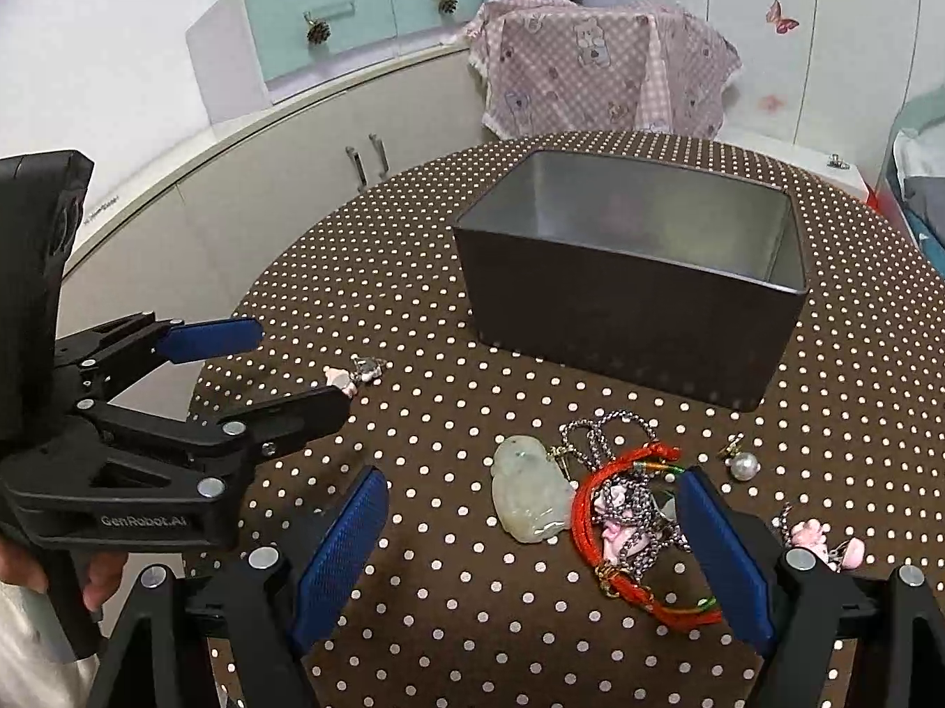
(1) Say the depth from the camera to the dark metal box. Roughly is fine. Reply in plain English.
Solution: The dark metal box lies at roughly 147 millimeters from the camera.
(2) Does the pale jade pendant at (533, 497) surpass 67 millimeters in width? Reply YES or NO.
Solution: NO
